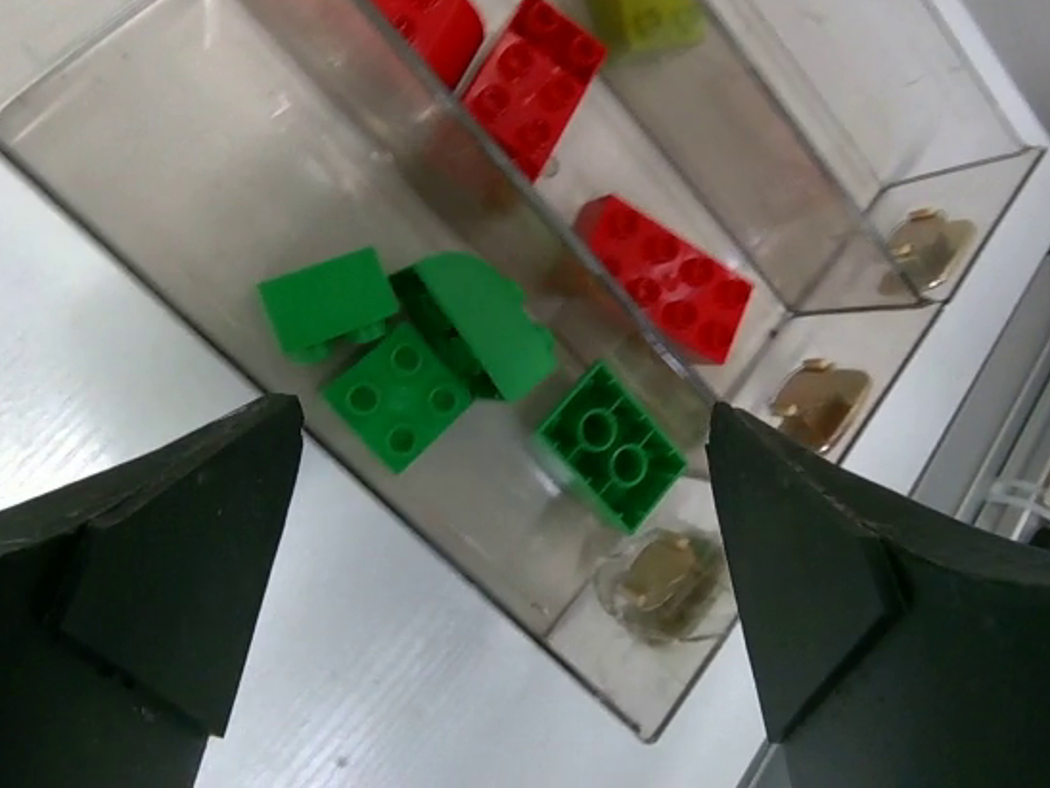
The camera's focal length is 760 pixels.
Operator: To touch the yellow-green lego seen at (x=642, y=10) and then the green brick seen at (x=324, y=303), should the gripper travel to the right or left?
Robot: Left
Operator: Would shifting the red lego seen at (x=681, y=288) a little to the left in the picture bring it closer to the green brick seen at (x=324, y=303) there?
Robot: Yes
